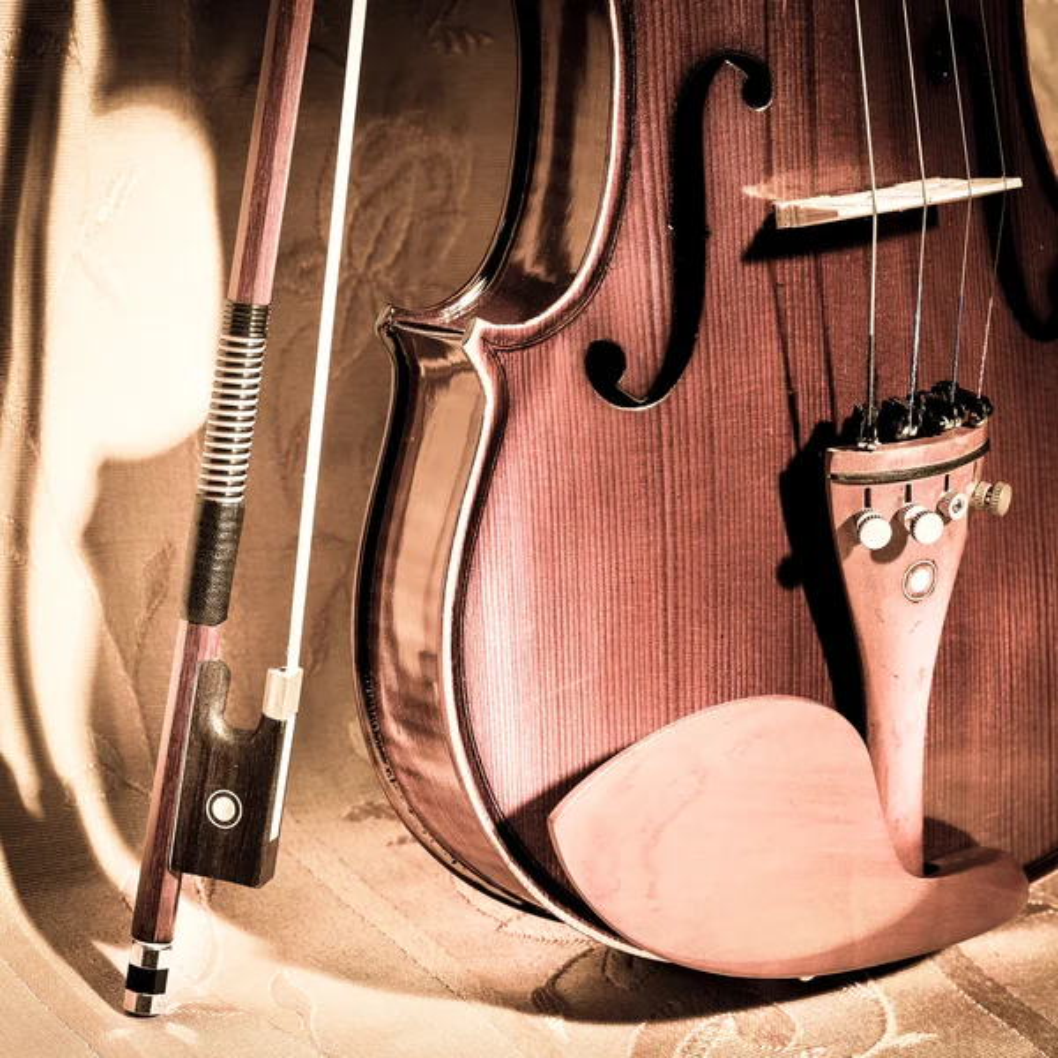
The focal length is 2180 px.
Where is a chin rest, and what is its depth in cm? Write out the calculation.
Location: (766, 849)
Edges: (558, 806), (1023, 905)
Size in the image = sqrt((1023 - 558)^2 + (905 - 806)^2) = 475 px
Actual size ≈ 9.5 cm
Distance = focal length * actual size / size in the image = 2180 * 9.5 / 475 = 43.6 cm
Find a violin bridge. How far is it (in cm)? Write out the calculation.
Location: (887, 200)
Edges: (776, 216), (1020, 180)
Size in the image = sqrt((1020 - 776)^2 + (216 - 180)^2) = 247 px
Actual size ≈ 4.9 cm
Distance = focal length * actual size / size in the image = 2180 * 4.9 / 247 = 43.2 cm
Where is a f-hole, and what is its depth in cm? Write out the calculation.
Location: (683, 235)
Edges: (633, 404), (732, 52)
Size in the image = sqrt((732 - 633)^2 + (404 - 52)^2) = 366 px
Actual size ≈ 7.2 cm
Distance = focal length * actual size / size in the image = 2180 * 7.2 / 366 = 42.9 cm
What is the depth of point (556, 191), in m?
0.431
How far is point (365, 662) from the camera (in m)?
0.438
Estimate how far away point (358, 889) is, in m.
0.500
